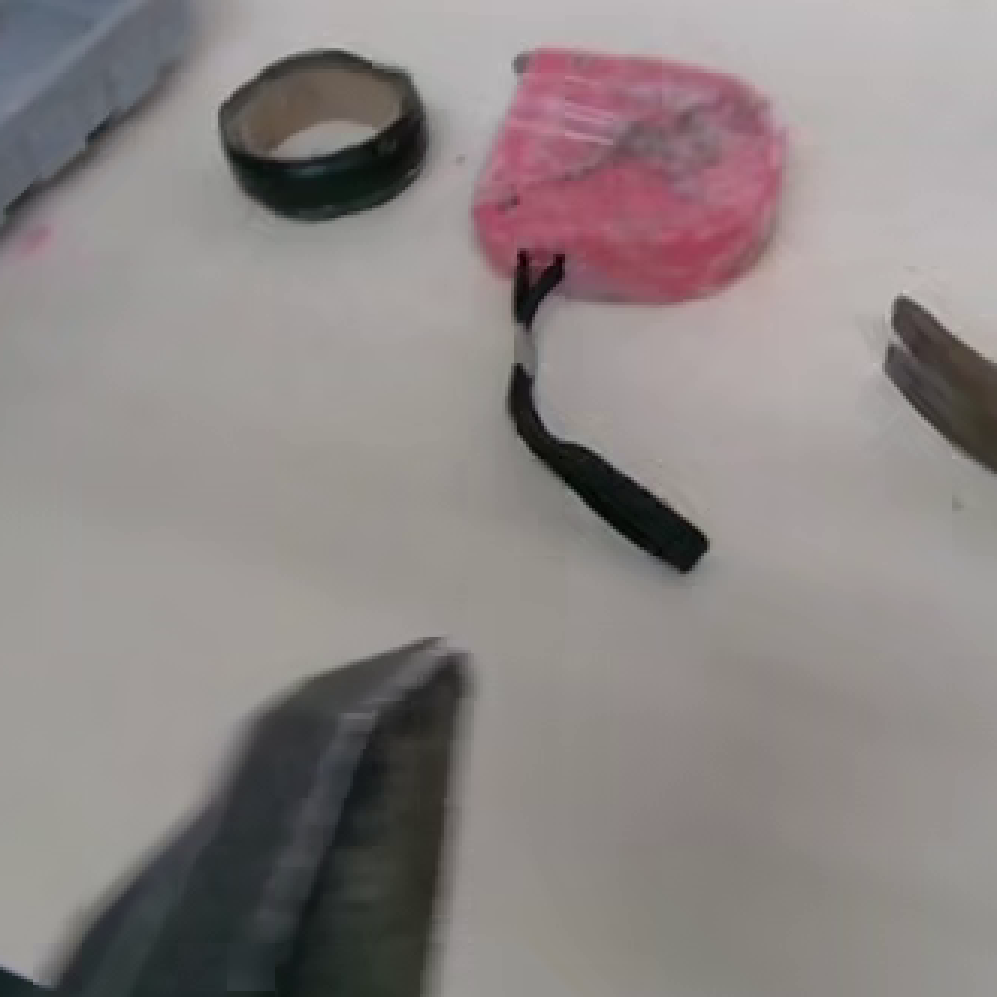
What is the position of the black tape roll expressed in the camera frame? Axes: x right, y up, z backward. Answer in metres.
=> [-0.080, 0.117, -0.258]
